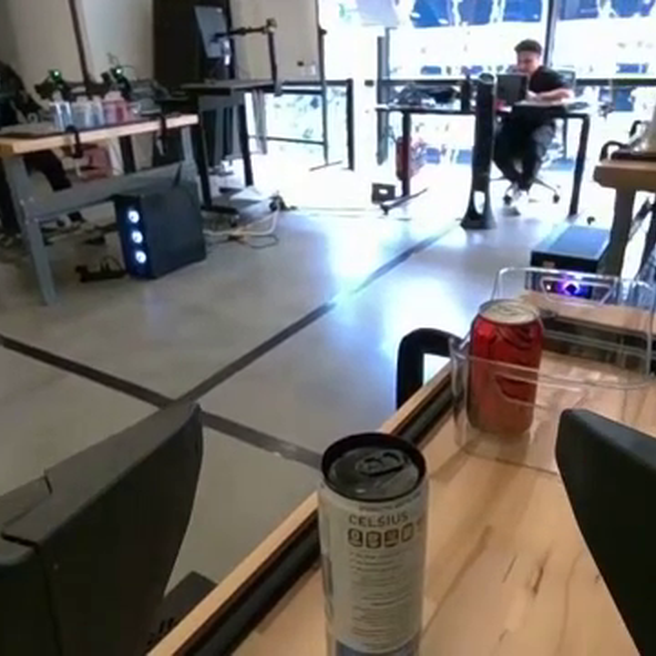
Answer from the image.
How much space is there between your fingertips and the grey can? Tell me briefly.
The straight-line distance between the gripper tips and the grey can is 19.5 centimetres.

